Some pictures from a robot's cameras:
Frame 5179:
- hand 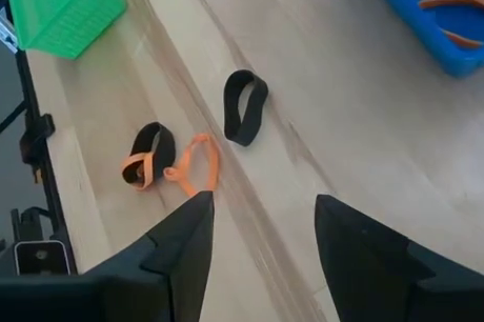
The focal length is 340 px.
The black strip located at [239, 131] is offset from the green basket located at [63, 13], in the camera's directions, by 16.7 centimeters to the right, 11.7 centimeters down and 8.4 centimeters back.
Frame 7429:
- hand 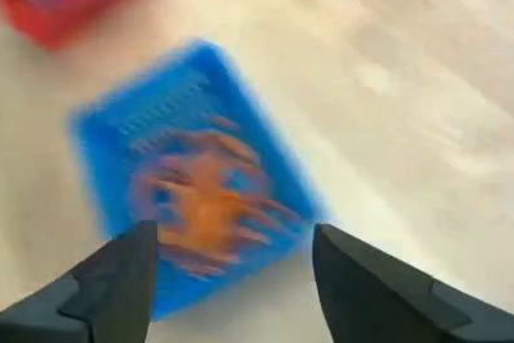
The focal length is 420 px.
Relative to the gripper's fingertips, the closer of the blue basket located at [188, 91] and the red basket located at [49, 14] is the blue basket.
